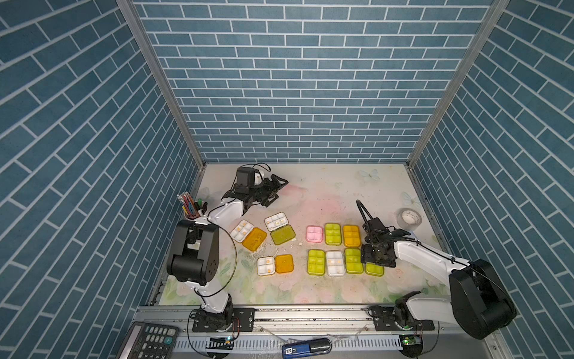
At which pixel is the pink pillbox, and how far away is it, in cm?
(313, 234), 94.9 cm
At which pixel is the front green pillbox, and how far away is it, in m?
(316, 257), 0.882 m
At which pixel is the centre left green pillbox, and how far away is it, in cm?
(281, 231), 97.2 cm
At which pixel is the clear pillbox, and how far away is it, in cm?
(334, 259), 88.0 cm
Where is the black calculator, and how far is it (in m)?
(141, 334), 0.702 m
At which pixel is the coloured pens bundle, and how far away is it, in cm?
(193, 209), 89.6 cm
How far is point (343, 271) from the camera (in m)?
0.855
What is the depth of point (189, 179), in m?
1.161
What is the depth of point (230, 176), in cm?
118.6
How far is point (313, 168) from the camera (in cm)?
122.4
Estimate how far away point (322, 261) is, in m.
0.877
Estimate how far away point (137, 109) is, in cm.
77.7
